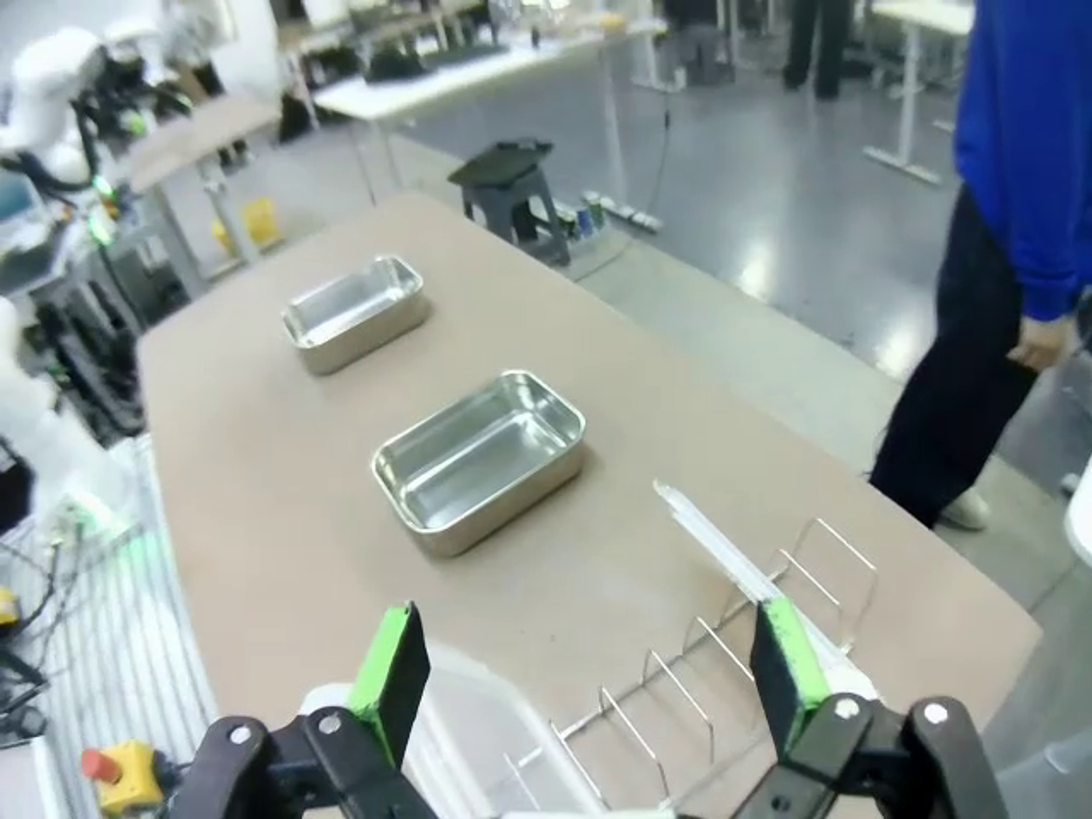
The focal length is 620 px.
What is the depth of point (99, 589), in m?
0.74
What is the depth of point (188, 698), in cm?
61.3
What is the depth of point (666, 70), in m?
4.17
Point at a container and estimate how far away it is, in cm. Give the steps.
Position in the image: (480, 461)
Edge pixels: (398, 512), (572, 408)
Apparent span = sqrt((572 - 398)**2 + (512 - 408)**2) = 203 px
Actual span ~ 19.5 cm
Depth = focal length * actual span / apparent span = 620 * 19.5 / 203 = 59.6 cm
